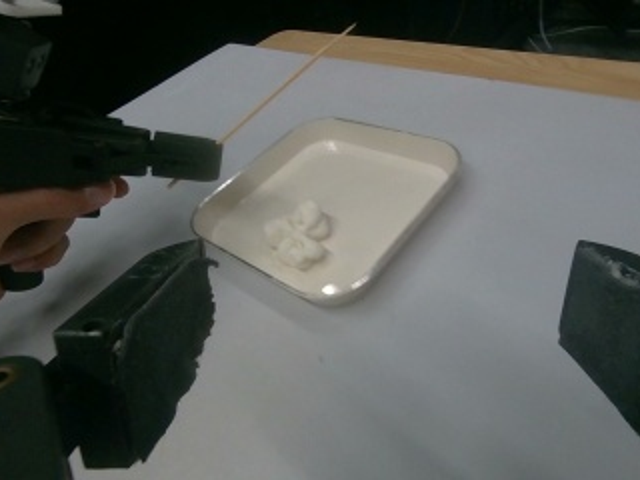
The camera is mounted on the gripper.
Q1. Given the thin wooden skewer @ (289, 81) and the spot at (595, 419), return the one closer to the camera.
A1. The spot at (595, 419).

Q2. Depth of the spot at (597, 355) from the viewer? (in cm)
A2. 7.9 cm.

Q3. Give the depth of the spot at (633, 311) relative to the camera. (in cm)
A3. 7.0 cm.

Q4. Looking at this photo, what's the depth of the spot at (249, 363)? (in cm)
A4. 23.3 cm.

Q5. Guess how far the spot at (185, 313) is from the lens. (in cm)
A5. 8.0 cm.

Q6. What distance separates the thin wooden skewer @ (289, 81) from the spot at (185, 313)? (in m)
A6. 0.418 m.

